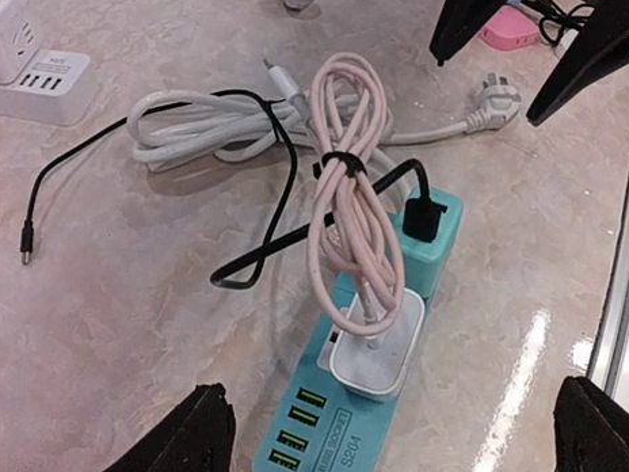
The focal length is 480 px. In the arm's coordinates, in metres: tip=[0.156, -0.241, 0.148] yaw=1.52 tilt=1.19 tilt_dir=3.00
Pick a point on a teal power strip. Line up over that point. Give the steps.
Teal power strip: pixel (308, 442)
Spot straight below the gripper: (342, 463)
Offset right in the picture ≈ -0.014 m
Offset up in the picture ≈ 0.009 m
Picture right, in the arm's axes = (cos(yaw), sin(yaw)) = (cos(1.52), sin(1.52)) = (0.051, 0.999)
Picture up, in the arm's axes = (-sin(yaw), cos(yaw)) = (-0.999, 0.051)
Move = offset right × picture right + offset up × picture up = -0.014 × (0.051, 0.999) + 0.009 × (-0.999, 0.051) = (-0.010, -0.014) m
Target = tip + move = (0.156, -0.241) + (-0.010, -0.014) = (0.146, -0.255) m
Distance to move = √((-0.010)² + (-0.014)²) = 0.017 m
Already lined up (within 0.02 m)? 0.017 < 0.02, so yes
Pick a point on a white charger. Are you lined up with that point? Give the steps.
White charger: pixel (377, 354)
Spot straight below the gripper: (342, 463)
Offset right in the picture ≈ 0.008 m
Offset up in the picture ≈ 0.035 m
Picture right, in the arm's axes = (cos(yaw), sin(yaw)) = (cos(1.52), sin(1.52)) = (0.051, 0.999)
Picture up, in the arm's axes = (-sin(yaw), cos(yaw)) = (-0.999, 0.051)
Move = offset right × picture right + offset up × picture up = 0.008 × (0.051, 0.999) + 0.035 × (-0.999, 0.051) = (-0.035, 0.010) m
Target = tip + move = (0.156, -0.241) + (-0.035, 0.010) = (0.121, -0.231) m
Distance to move = √((-0.035)² + 0.010²) = 0.036 m
Lined up (within 0.02 m)? 0.036 ≥ 0.02, so no
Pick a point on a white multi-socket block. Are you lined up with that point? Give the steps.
White multi-socket block: pixel (7, 64)
Spot straight below the gripper: (342, 463)
Offset right in the picture ≈ -0.255 m
Offset up in the picture ≈ 0.210 m
Picture right, in the arm's axes = (cos(yaw), sin(yaw)) = (cos(1.52), sin(1.52)) = (0.051, 0.999)
Picture up, in the arm's axes = (-sin(yaw), cos(yaw)) = (-0.999, 0.051)
Move = offset right × picture right + offset up × picture up = -0.255 × (0.051, 0.999) + 0.210 × (-0.999, 0.051) = (-0.223, -0.244) m
Target = tip + move = (0.156, -0.241) + (-0.223, -0.244) = (-0.067, -0.485) m
Distance to move = √((-0.223)² + (-0.244)²) = 0.331 m
Lined up (within 0.02 m)? 0.331 ≥ 0.02, so no
